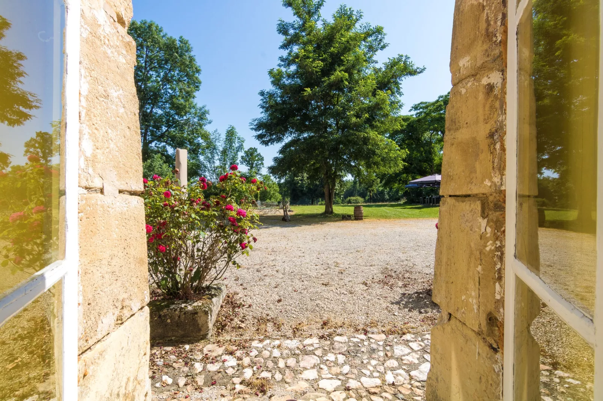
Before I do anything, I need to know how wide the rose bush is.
roughly 1.28m
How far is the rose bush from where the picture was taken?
roughly 3.76m
